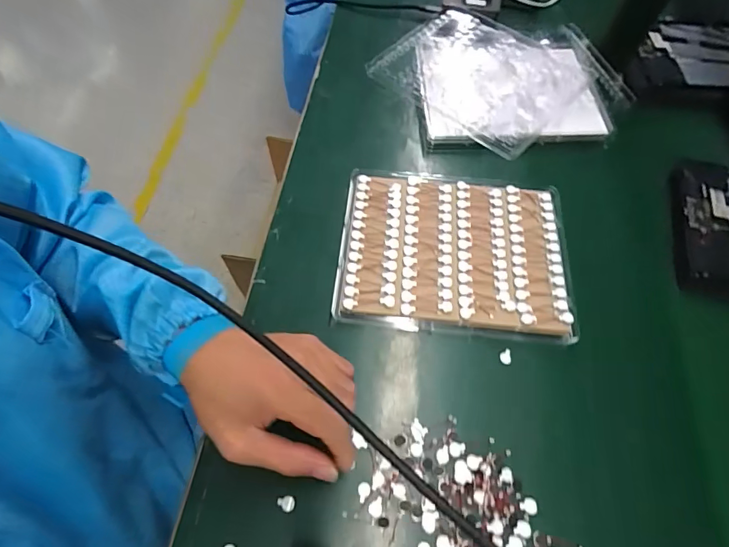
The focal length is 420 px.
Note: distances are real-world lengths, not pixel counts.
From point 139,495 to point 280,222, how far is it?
266 millimetres

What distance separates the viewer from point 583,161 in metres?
0.485

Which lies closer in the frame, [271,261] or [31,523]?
[31,523]

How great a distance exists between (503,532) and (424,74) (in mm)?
463

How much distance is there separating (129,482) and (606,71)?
0.665 m

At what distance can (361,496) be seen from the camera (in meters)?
0.310

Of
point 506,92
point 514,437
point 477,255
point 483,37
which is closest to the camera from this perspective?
point 514,437

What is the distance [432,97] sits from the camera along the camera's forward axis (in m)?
0.478

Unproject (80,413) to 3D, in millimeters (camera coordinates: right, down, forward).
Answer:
(-192, 95, 282)

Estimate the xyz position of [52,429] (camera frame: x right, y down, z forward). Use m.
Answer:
(-0.190, 0.096, 0.255)

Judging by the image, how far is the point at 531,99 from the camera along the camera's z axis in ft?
1.574

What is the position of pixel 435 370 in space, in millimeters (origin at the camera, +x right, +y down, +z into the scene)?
(61, 82, 357)

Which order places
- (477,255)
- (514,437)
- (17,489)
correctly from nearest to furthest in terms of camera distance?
(17,489)
(514,437)
(477,255)

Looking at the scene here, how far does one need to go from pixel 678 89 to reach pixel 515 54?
206 mm

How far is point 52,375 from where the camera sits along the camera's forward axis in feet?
0.833

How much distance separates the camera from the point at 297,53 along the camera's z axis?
3.610ft

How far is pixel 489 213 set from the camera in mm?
414

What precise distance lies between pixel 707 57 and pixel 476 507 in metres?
0.636

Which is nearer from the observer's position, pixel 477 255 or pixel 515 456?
pixel 515 456

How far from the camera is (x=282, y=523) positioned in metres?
0.300

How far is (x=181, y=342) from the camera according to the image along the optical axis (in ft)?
0.920

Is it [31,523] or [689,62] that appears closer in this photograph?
[31,523]

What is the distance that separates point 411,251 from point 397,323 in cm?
7.0
